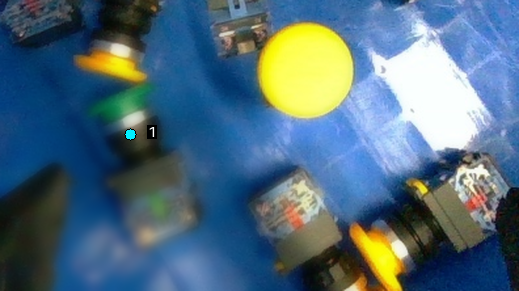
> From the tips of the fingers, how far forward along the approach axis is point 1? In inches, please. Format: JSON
{"estimate_in": 5.2}
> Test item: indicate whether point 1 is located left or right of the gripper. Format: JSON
{"estimate": "left"}
